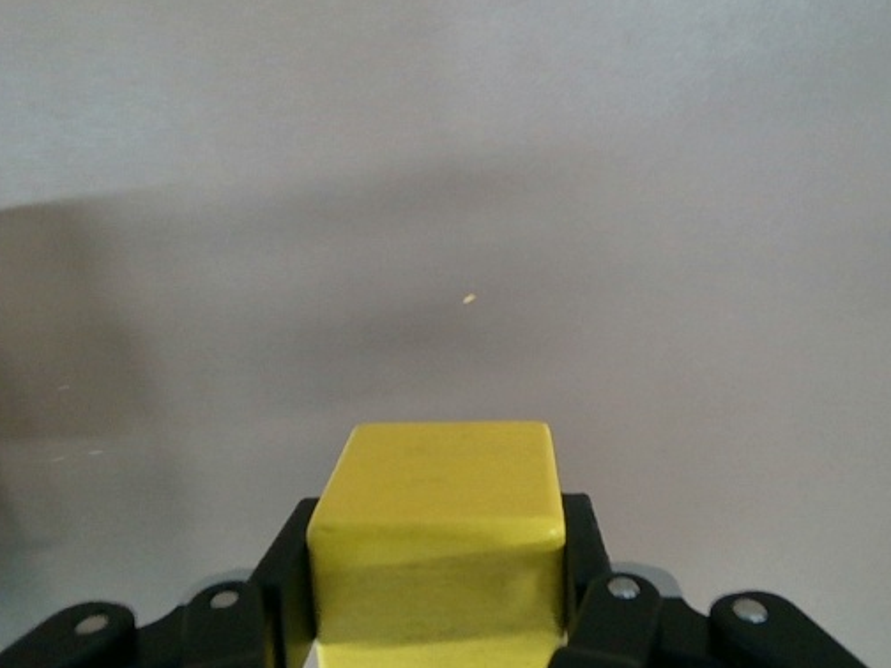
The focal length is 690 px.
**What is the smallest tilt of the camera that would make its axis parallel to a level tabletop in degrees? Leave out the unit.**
67

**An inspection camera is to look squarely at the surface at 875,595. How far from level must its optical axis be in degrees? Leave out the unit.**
90

